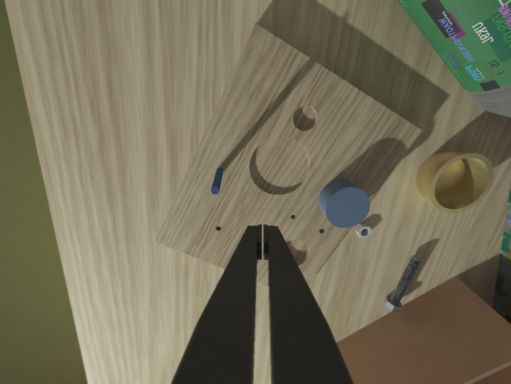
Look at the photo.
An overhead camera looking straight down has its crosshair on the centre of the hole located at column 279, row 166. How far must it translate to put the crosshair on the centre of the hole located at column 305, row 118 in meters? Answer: 0.04
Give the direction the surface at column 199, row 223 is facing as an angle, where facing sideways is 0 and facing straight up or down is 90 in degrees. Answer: 90
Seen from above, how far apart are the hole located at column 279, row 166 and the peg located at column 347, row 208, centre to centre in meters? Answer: 0.06
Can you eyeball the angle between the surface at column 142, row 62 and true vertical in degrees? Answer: 90
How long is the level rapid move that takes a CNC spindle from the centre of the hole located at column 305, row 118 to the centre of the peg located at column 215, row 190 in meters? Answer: 0.08
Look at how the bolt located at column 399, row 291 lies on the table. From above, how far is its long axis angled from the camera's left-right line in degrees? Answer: 77
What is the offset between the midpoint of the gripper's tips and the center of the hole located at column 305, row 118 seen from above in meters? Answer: 0.06
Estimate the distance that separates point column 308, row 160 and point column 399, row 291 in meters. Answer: 0.19
